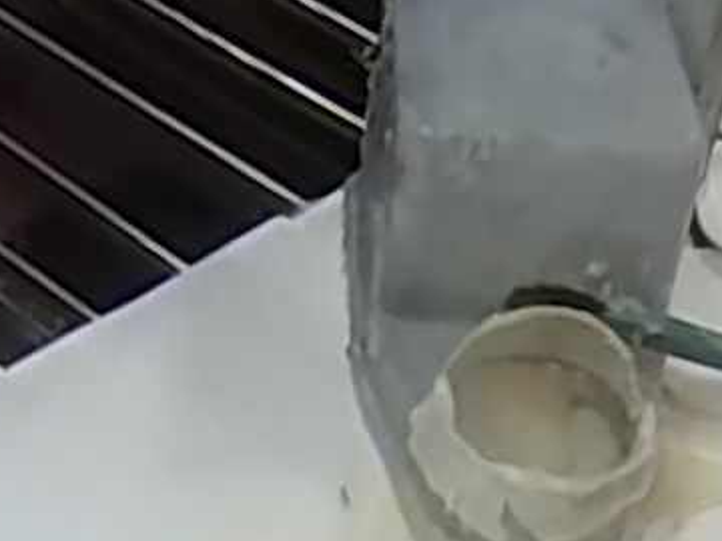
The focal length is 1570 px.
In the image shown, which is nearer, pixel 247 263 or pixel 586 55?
pixel 586 55

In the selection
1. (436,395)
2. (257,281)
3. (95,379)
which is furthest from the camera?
(257,281)

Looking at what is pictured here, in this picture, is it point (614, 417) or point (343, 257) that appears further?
point (343, 257)

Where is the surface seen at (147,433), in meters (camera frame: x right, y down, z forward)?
(-0.070, 0.054, 0.525)

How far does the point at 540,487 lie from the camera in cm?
46.6

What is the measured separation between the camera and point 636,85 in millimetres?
510

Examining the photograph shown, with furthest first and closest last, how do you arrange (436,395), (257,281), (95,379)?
(257,281)
(95,379)
(436,395)

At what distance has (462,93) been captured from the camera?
1.604 ft

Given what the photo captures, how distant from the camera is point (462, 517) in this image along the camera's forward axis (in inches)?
18.95

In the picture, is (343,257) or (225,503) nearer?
(225,503)

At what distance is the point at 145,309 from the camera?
58.0 cm

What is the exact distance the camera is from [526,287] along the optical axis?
515 millimetres

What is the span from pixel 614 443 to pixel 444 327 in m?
0.070

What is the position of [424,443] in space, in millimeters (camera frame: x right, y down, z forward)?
(20, 55, 494)

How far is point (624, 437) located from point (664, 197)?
0.259ft

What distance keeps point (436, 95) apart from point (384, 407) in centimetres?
10.9

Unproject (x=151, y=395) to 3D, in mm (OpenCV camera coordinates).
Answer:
(-70, 42, 539)

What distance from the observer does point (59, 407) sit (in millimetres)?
532

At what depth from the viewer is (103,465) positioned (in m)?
0.513

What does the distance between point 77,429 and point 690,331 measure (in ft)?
0.665

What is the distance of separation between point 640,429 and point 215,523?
0.138 m

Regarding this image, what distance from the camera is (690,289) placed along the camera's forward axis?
63.0cm

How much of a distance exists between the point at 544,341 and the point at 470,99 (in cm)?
9.0
